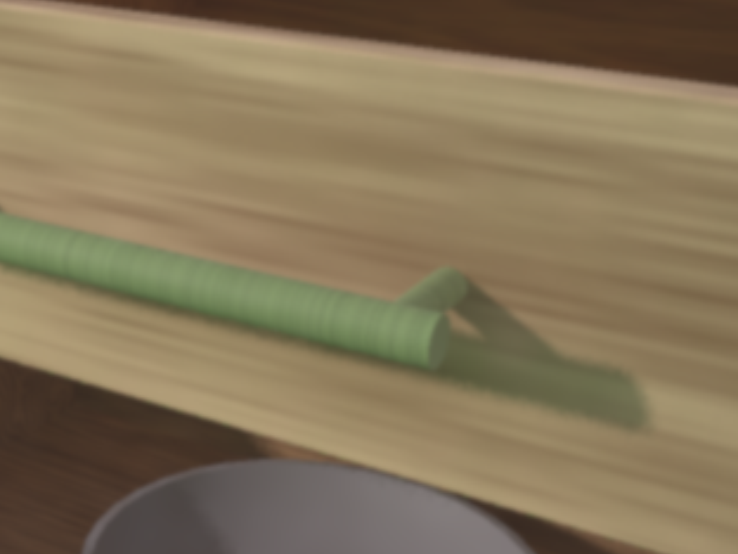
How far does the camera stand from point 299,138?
1.022 ft

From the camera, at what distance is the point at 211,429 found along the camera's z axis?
55.3 centimetres

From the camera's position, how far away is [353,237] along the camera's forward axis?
313 millimetres

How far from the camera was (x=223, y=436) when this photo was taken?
551 millimetres

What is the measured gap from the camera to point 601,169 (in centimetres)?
28.7

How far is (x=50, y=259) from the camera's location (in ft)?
0.999

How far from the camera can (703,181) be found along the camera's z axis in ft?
0.918

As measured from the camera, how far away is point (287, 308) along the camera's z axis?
0.929ft
